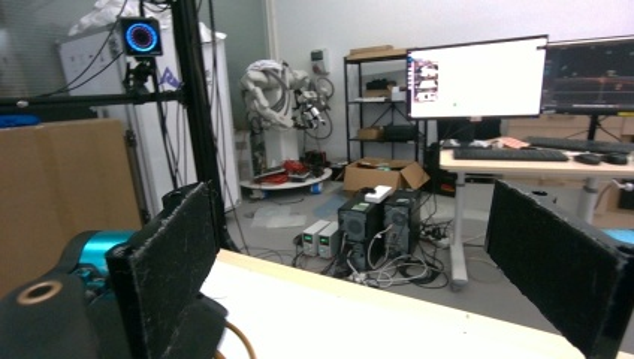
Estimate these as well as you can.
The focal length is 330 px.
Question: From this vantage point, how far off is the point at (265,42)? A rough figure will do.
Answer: approximately 370 centimetres

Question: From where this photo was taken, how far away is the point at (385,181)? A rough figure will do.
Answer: approximately 266 centimetres

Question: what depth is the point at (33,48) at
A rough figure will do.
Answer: approximately 211 centimetres

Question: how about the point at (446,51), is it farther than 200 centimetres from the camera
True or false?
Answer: false

